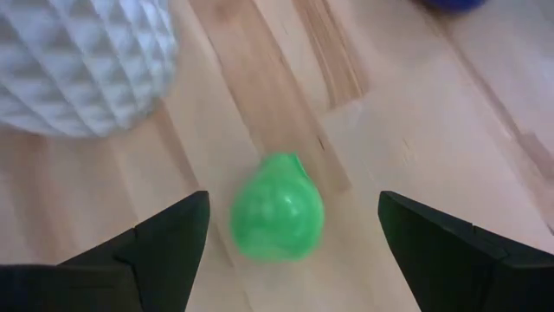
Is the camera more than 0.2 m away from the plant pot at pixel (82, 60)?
No
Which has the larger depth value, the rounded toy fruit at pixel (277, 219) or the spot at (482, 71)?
The spot at (482, 71)
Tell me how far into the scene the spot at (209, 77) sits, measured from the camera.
About 0.191 m
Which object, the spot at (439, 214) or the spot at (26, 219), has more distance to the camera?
The spot at (26, 219)
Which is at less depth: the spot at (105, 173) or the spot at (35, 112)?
The spot at (35, 112)
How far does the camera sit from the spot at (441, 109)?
About 0.171 m
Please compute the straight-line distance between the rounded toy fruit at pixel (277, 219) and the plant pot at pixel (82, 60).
About 0.114 m
